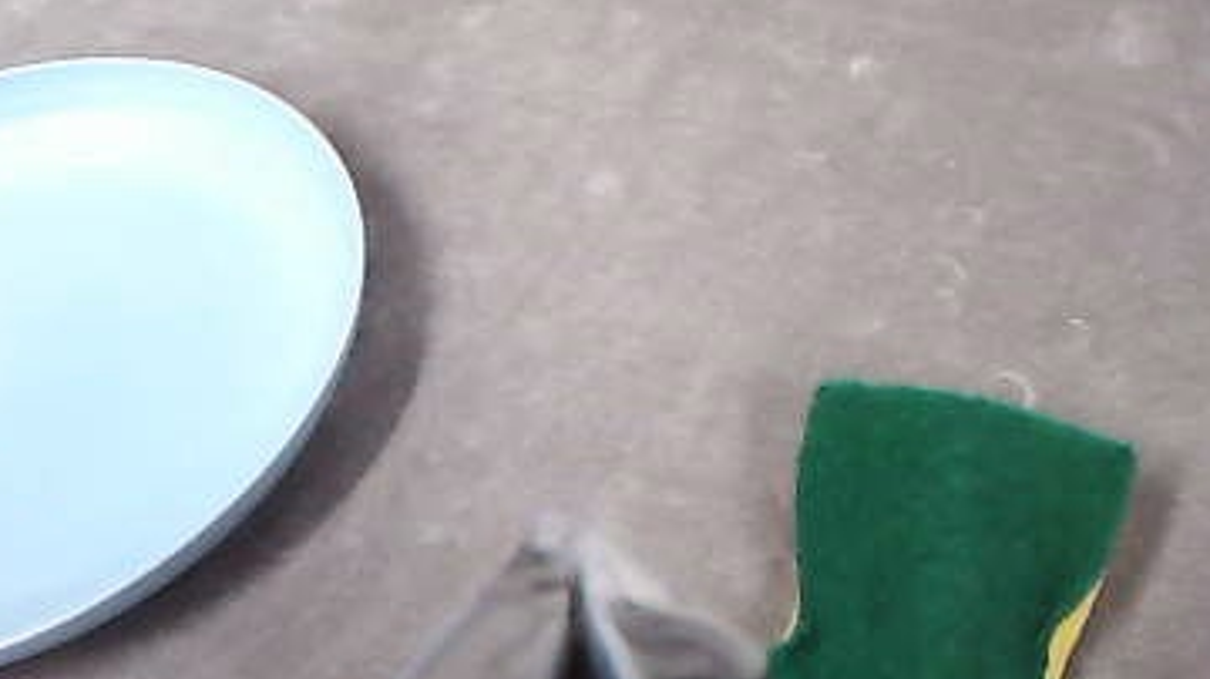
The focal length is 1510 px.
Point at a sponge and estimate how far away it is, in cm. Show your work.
Position in the image: (959, 515)
Edge pixels: (802, 596), (1077, 641)
Size in the image = √((1077 - 802)² + (641 - 596)²) = 279 px
Physical size ≈ 5.5 cm
Depth = focal length · physical size / size in the image = 1510 · 5.5 / 279 = 29.8 cm
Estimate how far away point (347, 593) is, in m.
0.350
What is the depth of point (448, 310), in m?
0.403
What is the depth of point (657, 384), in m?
0.377
